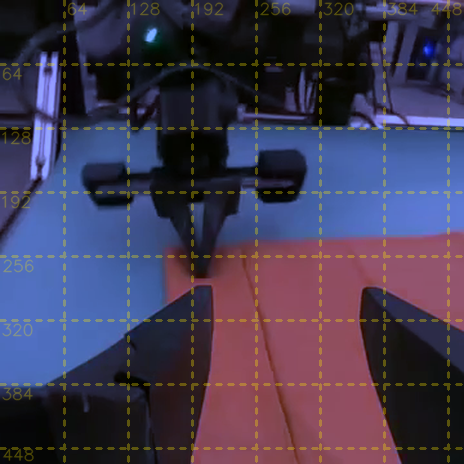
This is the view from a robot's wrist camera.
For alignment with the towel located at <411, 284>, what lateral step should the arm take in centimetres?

13.4 right

